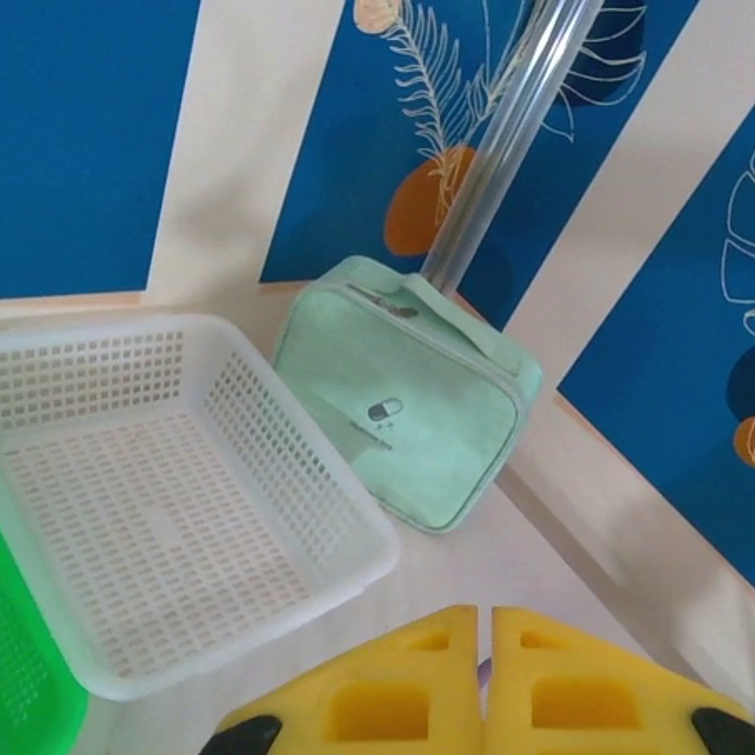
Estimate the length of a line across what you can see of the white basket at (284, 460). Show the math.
Actual size: about 26.7 cm
Opposite edges: (7, 542), (296, 401)
Size in pixels = sqrt((296 - 7)^2 + (542 - 401)^2) = 322 px
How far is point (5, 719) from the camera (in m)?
0.43
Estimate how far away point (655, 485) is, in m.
0.78
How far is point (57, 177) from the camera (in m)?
0.51
